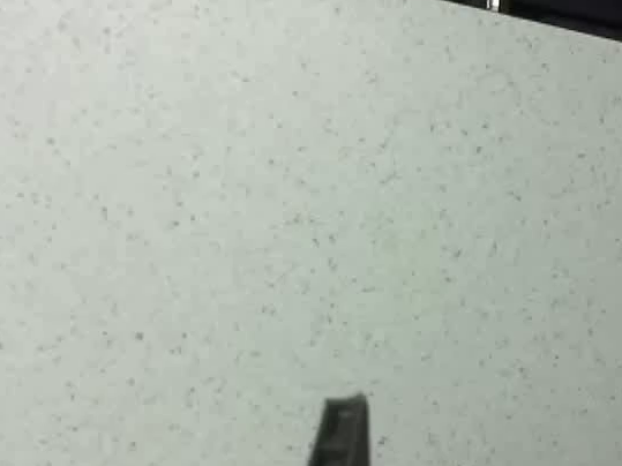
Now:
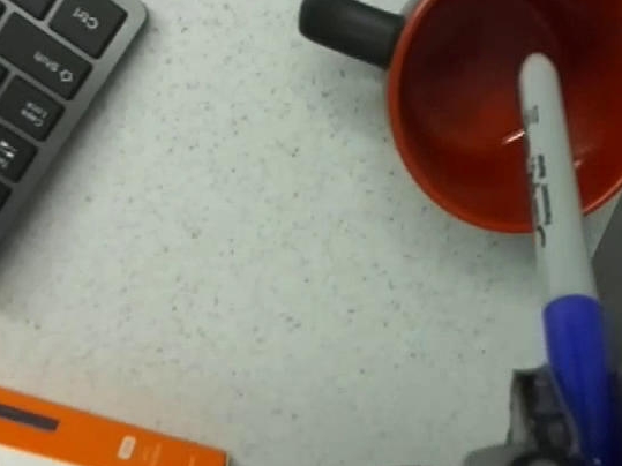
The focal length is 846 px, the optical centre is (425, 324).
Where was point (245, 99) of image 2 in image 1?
out of view
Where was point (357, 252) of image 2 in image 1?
out of view
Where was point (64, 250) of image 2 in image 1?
out of view
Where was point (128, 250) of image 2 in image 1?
out of view
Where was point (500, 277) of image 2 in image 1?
out of view
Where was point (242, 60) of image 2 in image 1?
out of view
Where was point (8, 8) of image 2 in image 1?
out of view
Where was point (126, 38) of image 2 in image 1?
out of view
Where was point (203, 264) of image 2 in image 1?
out of view
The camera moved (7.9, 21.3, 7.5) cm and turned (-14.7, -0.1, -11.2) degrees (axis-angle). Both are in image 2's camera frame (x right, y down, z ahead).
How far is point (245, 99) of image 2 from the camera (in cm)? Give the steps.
In image 1: out of view, so can't triangulate
Estimated depth ≈ 33.6 cm
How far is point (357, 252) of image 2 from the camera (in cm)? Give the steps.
In image 1: out of view, so can't triangulate
Estimated depth ≈ 36.6 cm
